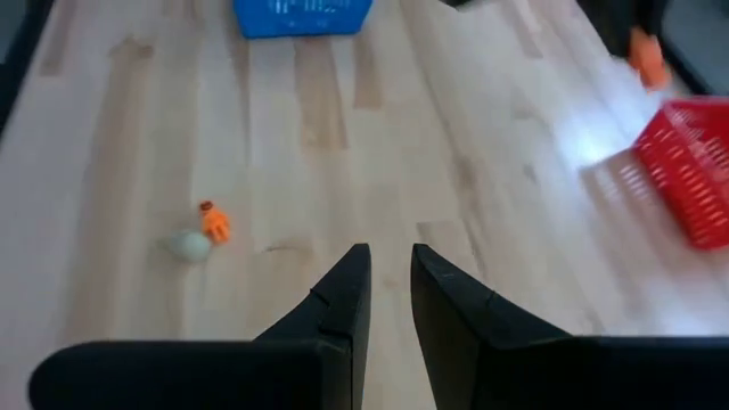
> depth of the spot at pixel (64, 318)
(in inches) Roughly is fine.
9 in or so.
> What distance is the spot at pixel (645, 98) from the camera at (inches)? Roughly is fine.
Depth: 18 in.
> Determine whether the spot at pixel (144, 98) is positioned at a distance of less than 20 in from the camera. (Y/N)
Y
> which of the spot at pixel (574, 157) and the spot at pixel (66, 328) does the camera see from farther away
It would be the spot at pixel (574, 157).
> The spot at pixel (123, 284) or the spot at pixel (325, 170): which one is farther away from the camera?
It's the spot at pixel (325, 170).
